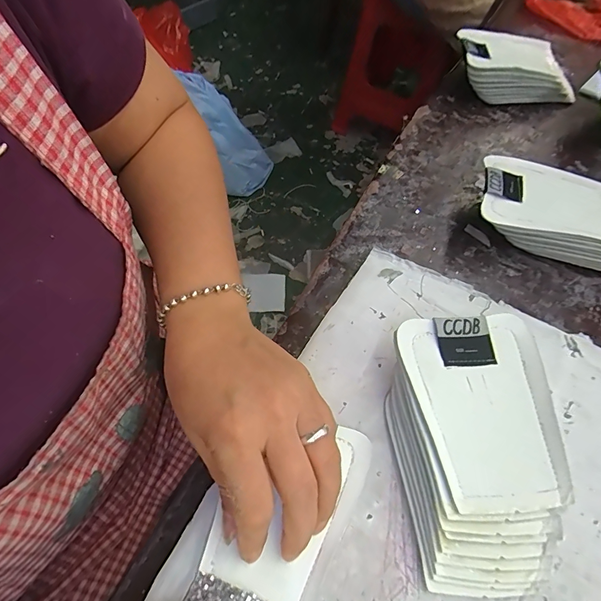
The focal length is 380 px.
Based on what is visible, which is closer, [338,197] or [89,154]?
[89,154]

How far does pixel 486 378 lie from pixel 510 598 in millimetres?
116

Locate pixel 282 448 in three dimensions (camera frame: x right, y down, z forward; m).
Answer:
(-0.009, 0.074, 0.193)

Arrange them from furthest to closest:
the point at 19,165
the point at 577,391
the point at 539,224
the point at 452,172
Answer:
the point at 452,172
the point at 539,224
the point at 577,391
the point at 19,165

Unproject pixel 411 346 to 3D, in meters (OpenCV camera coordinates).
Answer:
(0.070, 0.029, 0.242)

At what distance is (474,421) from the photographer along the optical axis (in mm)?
223

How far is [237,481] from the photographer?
0.606 ft

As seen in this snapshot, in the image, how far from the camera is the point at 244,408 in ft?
0.628

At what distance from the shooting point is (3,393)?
0.165m

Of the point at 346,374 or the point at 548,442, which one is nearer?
the point at 548,442

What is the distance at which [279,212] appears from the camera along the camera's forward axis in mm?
1293

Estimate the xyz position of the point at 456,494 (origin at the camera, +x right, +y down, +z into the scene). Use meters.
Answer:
(0.083, 0.103, 0.206)

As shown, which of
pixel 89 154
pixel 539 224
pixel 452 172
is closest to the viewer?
pixel 89 154

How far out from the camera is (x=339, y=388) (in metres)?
0.264

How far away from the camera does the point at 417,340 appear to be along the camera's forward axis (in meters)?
0.243

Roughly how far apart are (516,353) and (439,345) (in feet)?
0.152

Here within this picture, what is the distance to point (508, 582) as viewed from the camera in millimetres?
207

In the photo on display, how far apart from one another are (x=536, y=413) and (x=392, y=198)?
233mm

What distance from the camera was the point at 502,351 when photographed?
0.241 m

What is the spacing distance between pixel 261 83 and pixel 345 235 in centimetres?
158.8

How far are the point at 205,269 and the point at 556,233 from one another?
281mm

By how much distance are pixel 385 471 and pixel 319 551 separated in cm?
5.9
